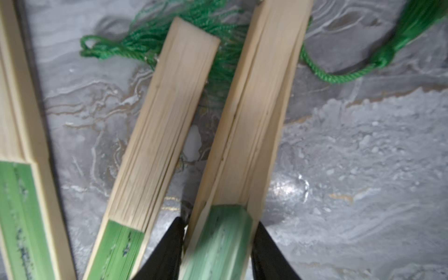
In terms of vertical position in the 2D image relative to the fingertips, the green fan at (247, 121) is further up.
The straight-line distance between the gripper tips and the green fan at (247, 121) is 6.4 cm.
